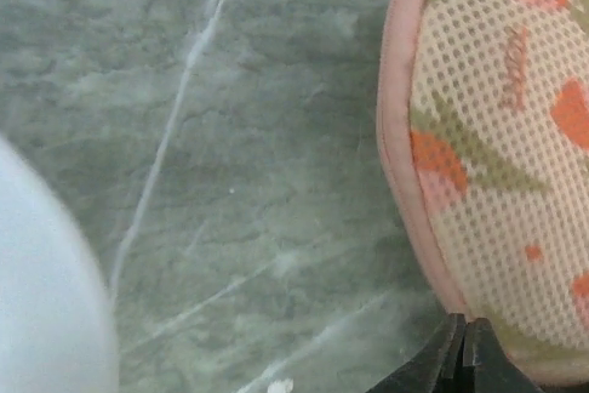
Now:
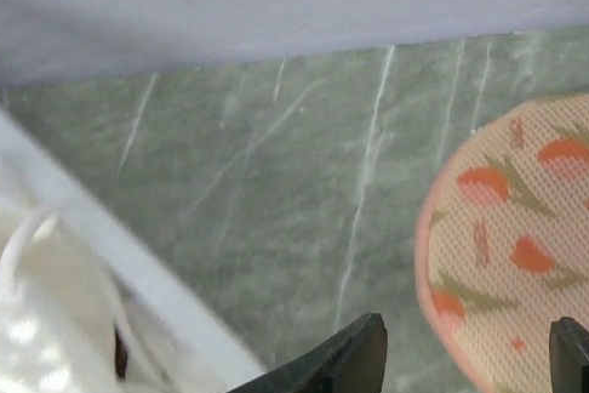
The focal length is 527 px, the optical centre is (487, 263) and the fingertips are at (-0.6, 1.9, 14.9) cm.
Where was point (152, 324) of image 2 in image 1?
out of view
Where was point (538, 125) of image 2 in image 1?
out of view
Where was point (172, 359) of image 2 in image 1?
out of view
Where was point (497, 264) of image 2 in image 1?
[531, 115]
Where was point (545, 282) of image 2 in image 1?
[588, 164]
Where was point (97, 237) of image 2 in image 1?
out of view
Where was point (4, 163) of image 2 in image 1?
out of view
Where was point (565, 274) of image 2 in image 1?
out of view
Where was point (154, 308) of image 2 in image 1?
out of view
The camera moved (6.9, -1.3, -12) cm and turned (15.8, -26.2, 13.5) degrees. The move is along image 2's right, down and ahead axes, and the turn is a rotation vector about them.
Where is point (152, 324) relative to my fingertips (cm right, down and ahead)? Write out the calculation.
In image 1: out of view, so can't triangulate
Estimated depth ≈ 22.0 cm
Right of the camera = (x − centre x) × depth / focal length = (152 − 487) × 22.0 / 527 = -14.0 cm
Down from the camera = (y − centre y) × depth / focal length = (324 − 263) × 22.0 / 527 = 2.5 cm
Offset = (right, down, depth) − fingertips = (-14.0, 2.5, 22.0) − (-0.6, 1.9, 14.9) = (-13.4, 0.6, 7.1) cm
Would the fingertips close on that exact spot? no
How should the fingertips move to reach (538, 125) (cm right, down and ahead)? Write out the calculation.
In image 1: out of view, so can't triangulate
Estimated depth ≈ 27.9 cm
Right of the camera = (x − centre x) × depth / focal length = (538 − 487) × 27.9 / 527 = 2.7 cm
Down from the camera = (y − centre y) × depth / focal length = (125 − 263) × 27.9 / 527 = -7.3 cm
Offset = (right, down, depth) − fingertips = (2.7, -7.3, 27.9) − (-0.6, 1.9, 14.9) = (3.3, -9.2, 13.0) cm
Would the fingertips close on that exact spot? no
